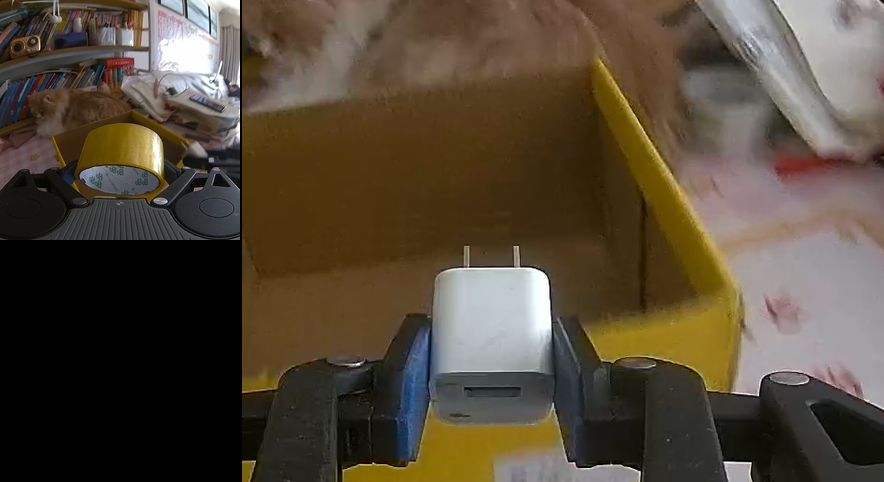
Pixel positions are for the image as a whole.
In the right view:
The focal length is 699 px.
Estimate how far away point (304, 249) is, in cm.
42.9
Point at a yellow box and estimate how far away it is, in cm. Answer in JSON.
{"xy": [687, 217], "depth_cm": 25.0}
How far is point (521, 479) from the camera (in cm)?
24.1
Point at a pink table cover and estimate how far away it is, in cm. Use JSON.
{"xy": [883, 320], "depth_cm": 33.3}
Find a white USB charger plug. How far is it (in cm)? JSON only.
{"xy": [492, 338], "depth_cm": 12.3}
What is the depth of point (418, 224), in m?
0.43
